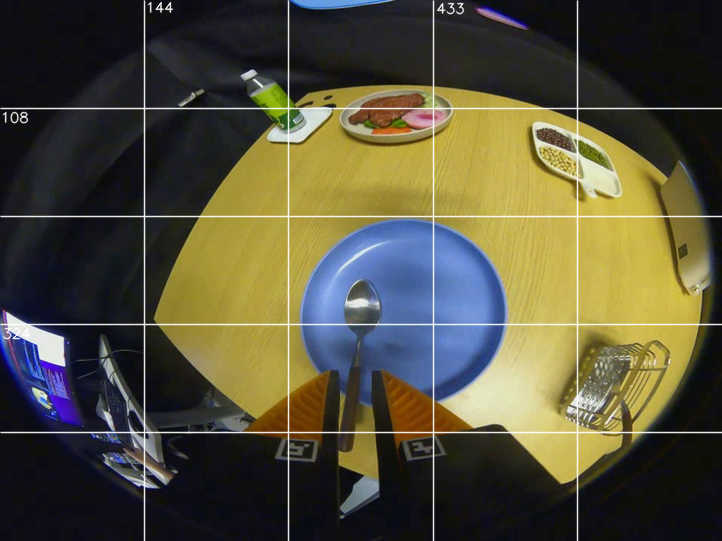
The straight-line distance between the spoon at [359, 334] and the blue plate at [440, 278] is 109 mm.
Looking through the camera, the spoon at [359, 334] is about 251 mm away.
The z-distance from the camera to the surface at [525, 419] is 162 mm.
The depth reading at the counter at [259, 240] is 357 mm.
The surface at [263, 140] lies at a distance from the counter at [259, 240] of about 345 mm.
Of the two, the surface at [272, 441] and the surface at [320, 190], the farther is the surface at [320, 190].
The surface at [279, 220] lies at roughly 359 mm from the camera.
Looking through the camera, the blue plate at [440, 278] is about 247 mm away.
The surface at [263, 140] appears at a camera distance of 485 mm.
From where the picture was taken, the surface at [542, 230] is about 234 mm away.
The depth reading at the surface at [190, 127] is 533 mm.
